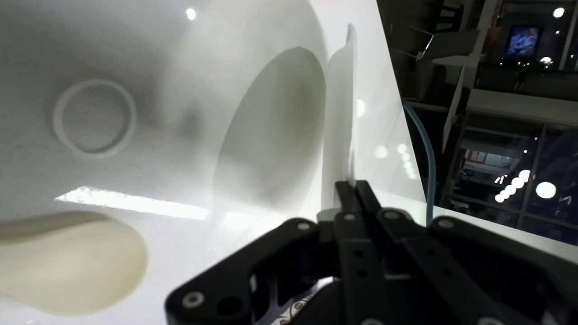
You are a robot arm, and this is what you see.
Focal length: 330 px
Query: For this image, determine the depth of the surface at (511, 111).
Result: 484.8 cm
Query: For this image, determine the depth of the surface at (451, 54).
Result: 435.8 cm
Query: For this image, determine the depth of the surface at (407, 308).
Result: 8.4 cm
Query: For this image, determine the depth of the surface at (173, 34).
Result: 14.1 cm
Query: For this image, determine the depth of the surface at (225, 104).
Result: 17.9 cm
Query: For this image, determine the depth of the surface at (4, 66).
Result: 9.6 cm
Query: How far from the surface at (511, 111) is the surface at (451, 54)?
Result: 138.6 cm
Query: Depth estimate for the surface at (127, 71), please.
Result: 12.7 cm
